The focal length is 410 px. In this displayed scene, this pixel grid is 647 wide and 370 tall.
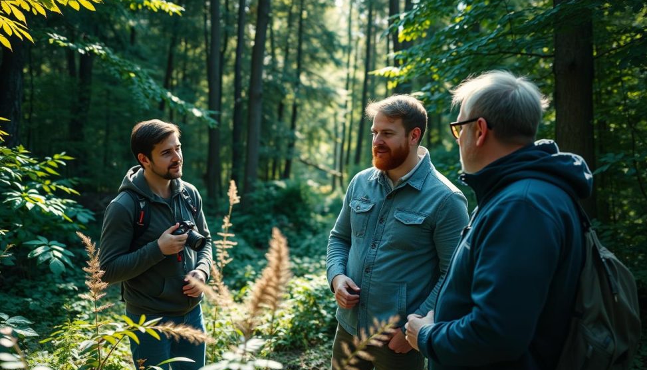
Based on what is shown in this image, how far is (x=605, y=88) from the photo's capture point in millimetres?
5679

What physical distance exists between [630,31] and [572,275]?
4.42 metres

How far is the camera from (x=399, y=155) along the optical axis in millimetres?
2452

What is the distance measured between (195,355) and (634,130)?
554cm

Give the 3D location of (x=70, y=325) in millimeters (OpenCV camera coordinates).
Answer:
(-1560, 864, 2497)

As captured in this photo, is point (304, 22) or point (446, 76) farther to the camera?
point (304, 22)

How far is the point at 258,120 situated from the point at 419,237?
37.1 ft

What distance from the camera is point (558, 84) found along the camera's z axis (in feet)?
16.0

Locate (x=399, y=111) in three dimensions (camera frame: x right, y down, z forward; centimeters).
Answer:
(45, -43, 242)

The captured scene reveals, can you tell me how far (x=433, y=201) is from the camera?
235 centimetres

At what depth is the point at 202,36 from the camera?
18.8 metres

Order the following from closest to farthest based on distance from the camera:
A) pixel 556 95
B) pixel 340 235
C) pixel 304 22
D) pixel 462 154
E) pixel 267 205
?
pixel 462 154
pixel 340 235
pixel 556 95
pixel 267 205
pixel 304 22

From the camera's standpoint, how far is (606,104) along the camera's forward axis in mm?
5516

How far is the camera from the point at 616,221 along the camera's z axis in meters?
5.61

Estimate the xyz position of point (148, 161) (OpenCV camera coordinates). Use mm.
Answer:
(-1144, -154, 2661)

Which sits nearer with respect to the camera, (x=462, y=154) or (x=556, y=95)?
(x=462, y=154)

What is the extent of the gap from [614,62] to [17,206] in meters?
6.66

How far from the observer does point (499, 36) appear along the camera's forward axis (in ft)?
15.7

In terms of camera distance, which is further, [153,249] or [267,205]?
[267,205]

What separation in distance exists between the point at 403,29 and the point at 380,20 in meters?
20.0

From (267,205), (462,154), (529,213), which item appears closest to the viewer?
(529,213)

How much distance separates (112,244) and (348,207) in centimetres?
151

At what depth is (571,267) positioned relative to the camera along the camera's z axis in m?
1.39
